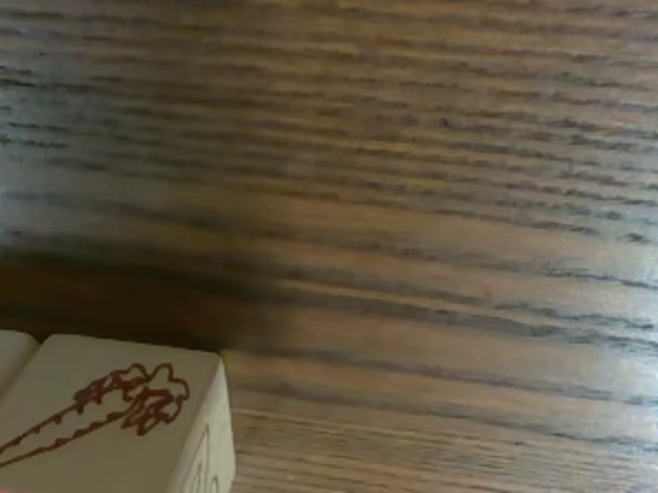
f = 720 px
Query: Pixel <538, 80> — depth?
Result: 7.9 cm
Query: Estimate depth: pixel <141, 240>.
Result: 10.1 cm
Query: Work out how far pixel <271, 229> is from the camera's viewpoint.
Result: 9.6 cm
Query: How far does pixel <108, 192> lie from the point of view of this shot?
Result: 9.7 cm
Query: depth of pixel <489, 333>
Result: 9.9 cm
